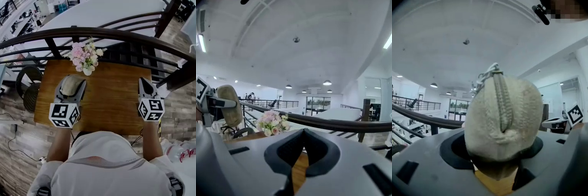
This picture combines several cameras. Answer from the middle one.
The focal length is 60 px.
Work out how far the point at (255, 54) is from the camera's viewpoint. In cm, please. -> around 286.0 centimeters
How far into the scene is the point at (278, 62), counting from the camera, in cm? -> around 363.5 centimeters
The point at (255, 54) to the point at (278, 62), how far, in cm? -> around 146.3 centimeters
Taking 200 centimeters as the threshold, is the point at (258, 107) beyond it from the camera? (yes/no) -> no
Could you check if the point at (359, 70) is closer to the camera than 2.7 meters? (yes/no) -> yes
